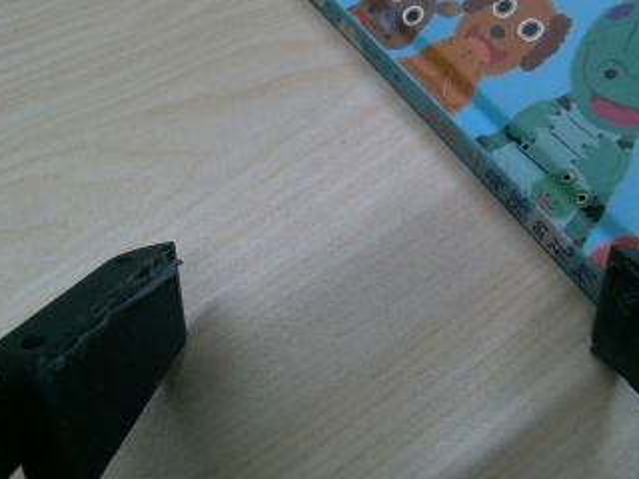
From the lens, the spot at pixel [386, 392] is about 9.1cm away.
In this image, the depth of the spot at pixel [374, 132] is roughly 12.1cm.
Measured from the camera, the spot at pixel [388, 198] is 11.1cm away.
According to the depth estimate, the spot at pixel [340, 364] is 9.4cm from the camera.
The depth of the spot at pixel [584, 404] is 8.6cm.
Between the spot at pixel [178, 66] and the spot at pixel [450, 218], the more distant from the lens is the spot at pixel [178, 66].
